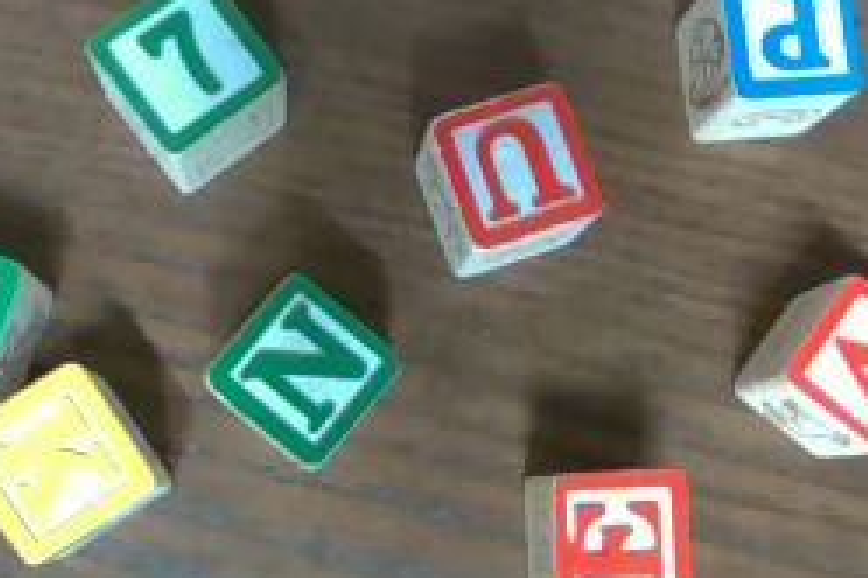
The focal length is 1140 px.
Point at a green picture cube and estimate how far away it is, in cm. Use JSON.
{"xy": [306, 369], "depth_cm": 23.0}
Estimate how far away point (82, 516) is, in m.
0.224
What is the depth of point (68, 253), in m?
0.255
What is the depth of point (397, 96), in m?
0.266
